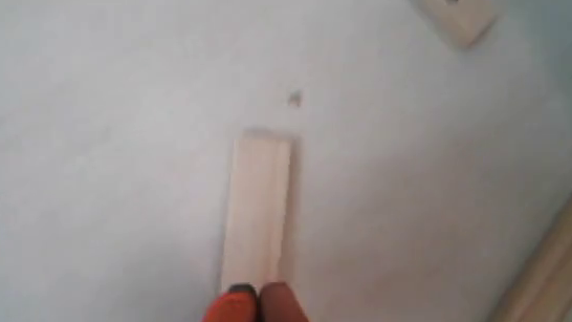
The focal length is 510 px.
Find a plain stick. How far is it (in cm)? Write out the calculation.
Location: (259, 201)
Edges: (227, 209), (288, 216)
Size in pixels = sqrt((288 - 227)^2 + (216 - 209)^2) = 61 px
Physical size: about 2.0 cm
Distance = focal length * physical size / size in pixels = 510 * 2.0 / 61 = 16.7 cm
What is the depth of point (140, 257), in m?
0.15
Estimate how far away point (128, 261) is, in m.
0.15
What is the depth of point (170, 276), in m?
0.15
